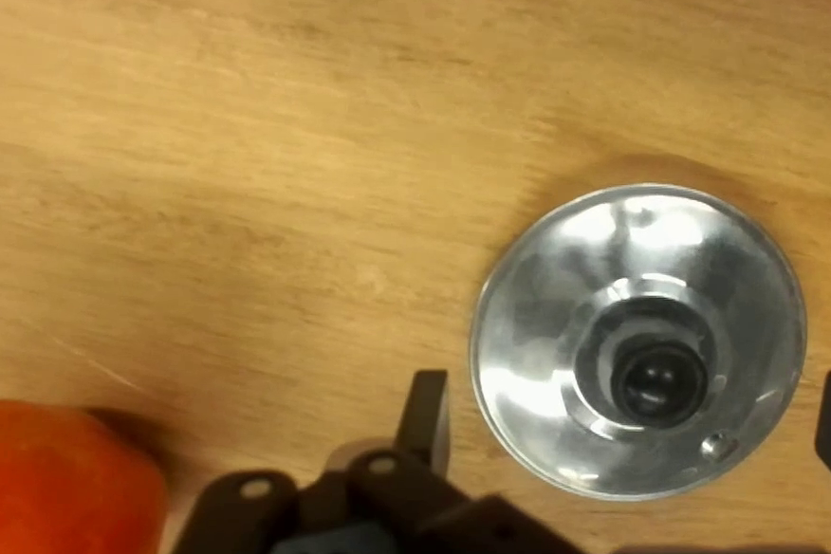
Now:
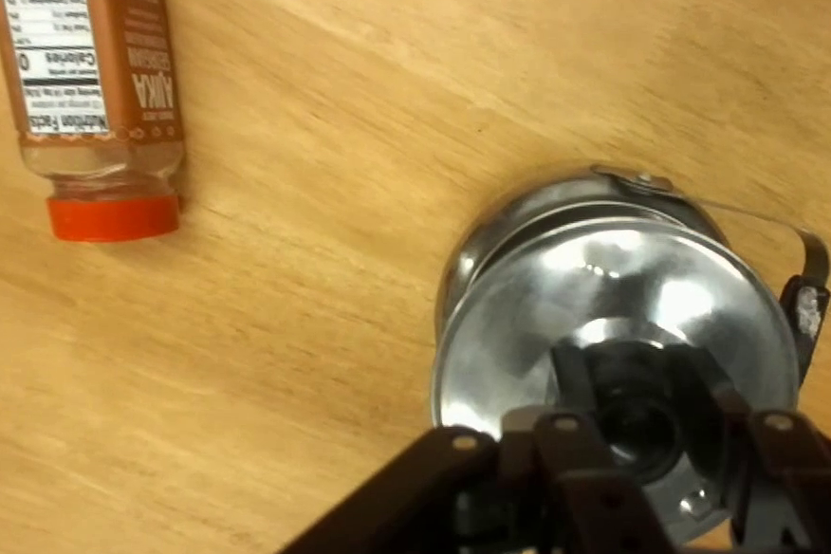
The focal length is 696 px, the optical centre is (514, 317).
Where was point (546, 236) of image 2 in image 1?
moved
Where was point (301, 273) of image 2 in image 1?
out of view
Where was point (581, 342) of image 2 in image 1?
moved
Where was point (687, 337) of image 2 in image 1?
moved
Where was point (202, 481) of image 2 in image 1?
out of view
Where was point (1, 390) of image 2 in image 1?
out of view
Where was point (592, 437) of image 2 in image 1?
on the gripper
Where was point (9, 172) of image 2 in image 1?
out of view
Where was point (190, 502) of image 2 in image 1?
out of view
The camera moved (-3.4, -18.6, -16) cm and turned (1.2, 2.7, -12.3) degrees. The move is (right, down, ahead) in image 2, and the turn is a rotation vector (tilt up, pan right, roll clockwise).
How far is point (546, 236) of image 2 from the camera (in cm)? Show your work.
Match in image 1: it moved, so can't triangulate
Depth ≈ 17.7 cm
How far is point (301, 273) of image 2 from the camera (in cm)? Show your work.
Match in image 1: out of view, so can't triangulate
Depth ≈ 29.7 cm
